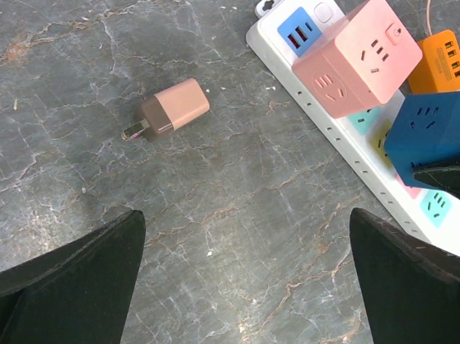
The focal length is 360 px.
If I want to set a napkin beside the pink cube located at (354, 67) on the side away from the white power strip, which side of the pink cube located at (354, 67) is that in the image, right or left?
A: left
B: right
A: left
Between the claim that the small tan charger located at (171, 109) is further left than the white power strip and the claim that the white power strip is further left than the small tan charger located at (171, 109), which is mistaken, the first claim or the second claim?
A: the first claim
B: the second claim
B: the second claim
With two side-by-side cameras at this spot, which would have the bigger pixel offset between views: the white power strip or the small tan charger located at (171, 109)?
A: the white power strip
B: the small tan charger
B: the small tan charger
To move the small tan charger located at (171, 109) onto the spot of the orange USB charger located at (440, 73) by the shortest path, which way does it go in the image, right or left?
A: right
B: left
A: right
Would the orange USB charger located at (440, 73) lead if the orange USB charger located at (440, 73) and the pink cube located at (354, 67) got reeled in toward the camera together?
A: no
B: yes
A: no
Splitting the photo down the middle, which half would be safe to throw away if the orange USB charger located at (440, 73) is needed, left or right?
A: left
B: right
A: left
